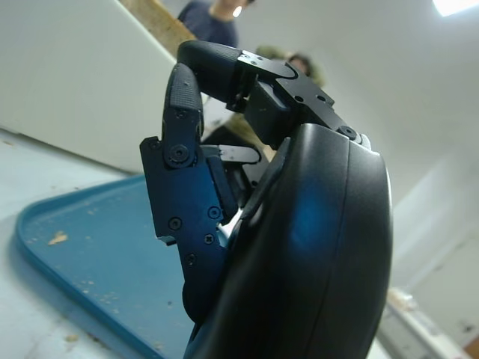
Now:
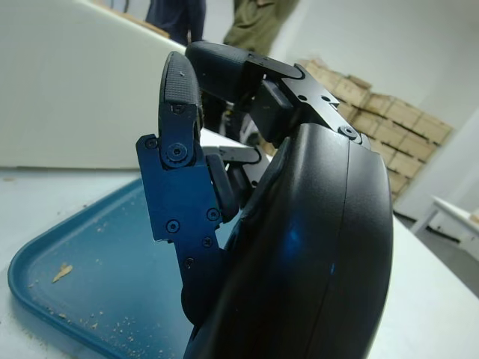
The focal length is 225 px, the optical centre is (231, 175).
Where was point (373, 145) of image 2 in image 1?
hidden
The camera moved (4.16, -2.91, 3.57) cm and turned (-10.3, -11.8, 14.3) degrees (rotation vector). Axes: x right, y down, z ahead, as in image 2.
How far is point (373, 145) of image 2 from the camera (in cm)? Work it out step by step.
Same point in image 1: hidden, so can't triangulate
Depth by eye ≈ 300.3 cm
